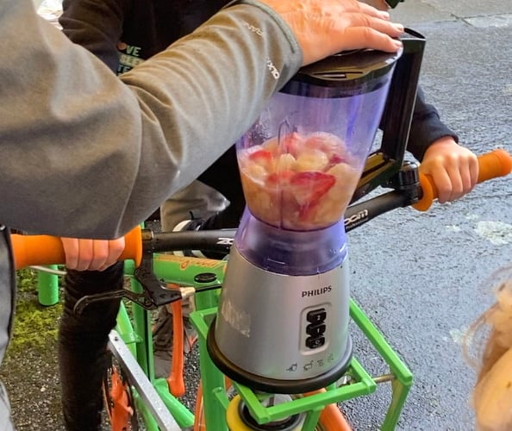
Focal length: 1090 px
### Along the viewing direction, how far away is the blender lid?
976 millimeters.

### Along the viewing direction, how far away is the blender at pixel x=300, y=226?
1056 millimeters.

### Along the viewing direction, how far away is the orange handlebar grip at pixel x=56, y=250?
1105 millimeters.

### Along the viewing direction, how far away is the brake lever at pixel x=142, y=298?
1223 millimeters.

